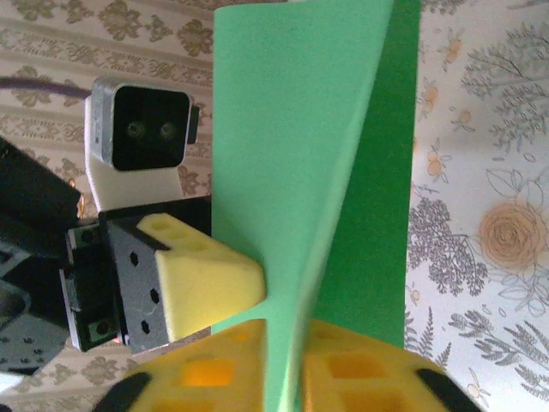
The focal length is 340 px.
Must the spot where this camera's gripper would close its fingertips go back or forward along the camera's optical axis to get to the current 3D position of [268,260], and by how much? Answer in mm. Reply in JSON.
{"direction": "forward", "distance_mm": 26}

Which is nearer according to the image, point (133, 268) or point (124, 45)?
point (133, 268)

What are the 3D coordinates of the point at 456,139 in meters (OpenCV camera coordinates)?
(0.131, -0.048, 0.242)

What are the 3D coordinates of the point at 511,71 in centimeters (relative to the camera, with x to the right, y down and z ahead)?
(14.7, -8.4, 20.7)

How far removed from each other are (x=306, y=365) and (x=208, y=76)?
68.7 cm

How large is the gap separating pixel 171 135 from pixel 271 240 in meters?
0.09

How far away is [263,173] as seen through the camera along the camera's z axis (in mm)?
113

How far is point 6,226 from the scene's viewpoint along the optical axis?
0.18 meters

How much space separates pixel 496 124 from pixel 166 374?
0.779 feet

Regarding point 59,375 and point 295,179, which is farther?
point 59,375

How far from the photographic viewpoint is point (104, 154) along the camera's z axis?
0.534 ft

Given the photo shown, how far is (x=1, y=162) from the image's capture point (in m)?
0.18

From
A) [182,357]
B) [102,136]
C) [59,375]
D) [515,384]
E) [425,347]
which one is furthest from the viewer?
[59,375]

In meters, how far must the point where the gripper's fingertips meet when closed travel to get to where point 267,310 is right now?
0.03

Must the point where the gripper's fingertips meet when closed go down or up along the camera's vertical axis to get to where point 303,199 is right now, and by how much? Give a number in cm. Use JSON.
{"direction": "up", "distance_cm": 3.8}

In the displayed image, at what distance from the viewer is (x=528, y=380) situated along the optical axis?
18.5cm

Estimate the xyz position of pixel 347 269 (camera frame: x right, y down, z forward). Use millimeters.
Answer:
(24, 22, 115)

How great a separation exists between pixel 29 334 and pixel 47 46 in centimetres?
56.7

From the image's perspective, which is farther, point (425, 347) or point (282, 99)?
point (425, 347)

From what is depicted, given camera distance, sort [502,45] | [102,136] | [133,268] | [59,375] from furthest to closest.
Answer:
[59,375]
[502,45]
[102,136]
[133,268]

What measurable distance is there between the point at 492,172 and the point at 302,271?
0.17 m

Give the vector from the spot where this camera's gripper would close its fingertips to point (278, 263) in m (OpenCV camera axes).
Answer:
(-0.001, -0.016, 0.023)

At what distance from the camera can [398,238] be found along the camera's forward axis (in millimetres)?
118

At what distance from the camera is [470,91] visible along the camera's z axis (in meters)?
0.23

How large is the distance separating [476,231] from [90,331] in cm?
23.5

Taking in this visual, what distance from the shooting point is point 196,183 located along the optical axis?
0.70m

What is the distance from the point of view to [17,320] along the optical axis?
0.21 m
